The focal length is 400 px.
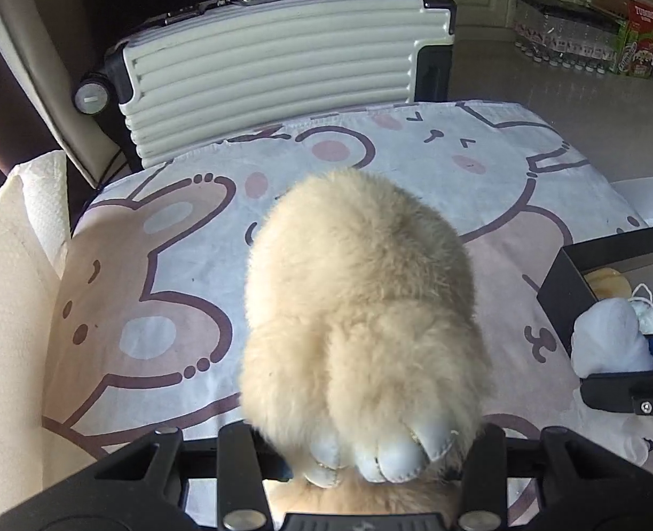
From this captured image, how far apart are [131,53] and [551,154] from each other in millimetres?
578

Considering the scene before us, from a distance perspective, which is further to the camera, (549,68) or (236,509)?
(549,68)

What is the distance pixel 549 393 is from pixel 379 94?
0.470 meters

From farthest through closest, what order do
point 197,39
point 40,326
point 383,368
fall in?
point 197,39, point 40,326, point 383,368

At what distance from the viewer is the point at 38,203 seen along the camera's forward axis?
0.374 metres

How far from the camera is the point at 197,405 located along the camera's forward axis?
29.9 cm

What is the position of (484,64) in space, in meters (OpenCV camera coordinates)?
(0.514, -0.702, 1.158)

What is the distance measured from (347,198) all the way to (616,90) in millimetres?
1599

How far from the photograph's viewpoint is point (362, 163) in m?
0.484

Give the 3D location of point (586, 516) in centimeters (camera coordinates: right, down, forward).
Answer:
(4.5, 4.2, 4.8)

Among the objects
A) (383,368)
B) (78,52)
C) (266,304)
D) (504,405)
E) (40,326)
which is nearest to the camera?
(383,368)

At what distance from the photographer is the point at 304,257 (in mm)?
116

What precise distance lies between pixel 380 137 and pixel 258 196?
0.186m

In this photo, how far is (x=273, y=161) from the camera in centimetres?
49.9

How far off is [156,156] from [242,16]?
232mm

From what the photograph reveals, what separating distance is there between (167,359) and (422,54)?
1.699 feet

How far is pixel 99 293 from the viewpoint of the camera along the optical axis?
15.61 inches

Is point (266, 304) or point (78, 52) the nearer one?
point (266, 304)

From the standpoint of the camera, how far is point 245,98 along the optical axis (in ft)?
1.677

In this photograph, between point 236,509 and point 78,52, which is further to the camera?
point 78,52

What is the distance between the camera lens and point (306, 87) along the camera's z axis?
0.523m

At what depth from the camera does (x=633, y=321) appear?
138 mm

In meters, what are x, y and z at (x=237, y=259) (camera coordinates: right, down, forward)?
(-0.090, -0.007, 0.396)
